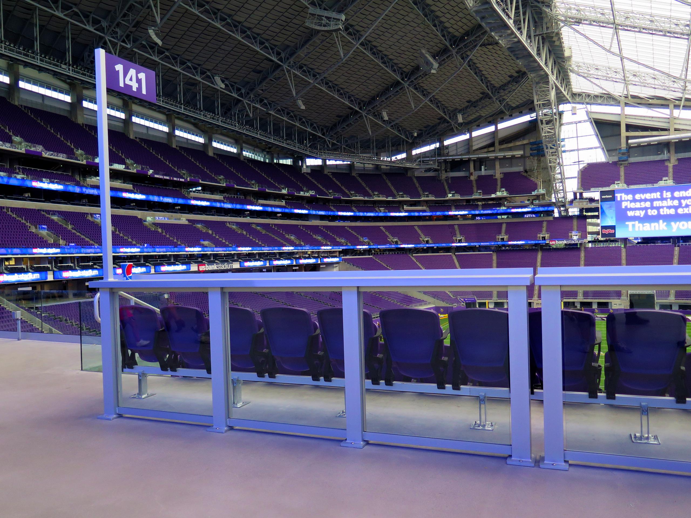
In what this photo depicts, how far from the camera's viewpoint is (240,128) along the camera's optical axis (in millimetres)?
33969

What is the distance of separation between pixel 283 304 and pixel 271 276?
9.8 inches

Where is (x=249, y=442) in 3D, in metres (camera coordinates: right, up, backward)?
(-0.70, -1.33, -3.37)

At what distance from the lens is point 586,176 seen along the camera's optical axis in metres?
44.0

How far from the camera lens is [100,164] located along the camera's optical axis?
4.30m

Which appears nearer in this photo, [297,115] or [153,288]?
[153,288]

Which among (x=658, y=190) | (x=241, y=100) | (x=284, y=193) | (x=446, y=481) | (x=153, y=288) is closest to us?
(x=446, y=481)

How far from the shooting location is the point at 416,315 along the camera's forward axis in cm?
337

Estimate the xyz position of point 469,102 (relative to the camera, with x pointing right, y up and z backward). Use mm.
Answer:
(10573, 13305, -39375)

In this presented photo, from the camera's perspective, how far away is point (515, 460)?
2848 mm

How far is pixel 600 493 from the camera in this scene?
95.7 inches

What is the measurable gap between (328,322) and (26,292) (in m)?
11.3

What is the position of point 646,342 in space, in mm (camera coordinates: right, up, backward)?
(1859, -515, -2855)

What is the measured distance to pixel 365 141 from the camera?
46.4 m

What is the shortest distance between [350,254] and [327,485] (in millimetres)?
44019

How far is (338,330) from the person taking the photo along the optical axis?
11.4 ft

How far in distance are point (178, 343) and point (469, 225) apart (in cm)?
4857

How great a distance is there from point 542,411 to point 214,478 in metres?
2.26

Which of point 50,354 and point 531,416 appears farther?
point 50,354

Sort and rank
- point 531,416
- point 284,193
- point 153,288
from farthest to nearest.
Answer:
point 284,193
point 153,288
point 531,416

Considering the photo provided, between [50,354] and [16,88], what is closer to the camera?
[50,354]

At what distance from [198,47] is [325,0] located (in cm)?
828

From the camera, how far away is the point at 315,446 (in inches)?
127
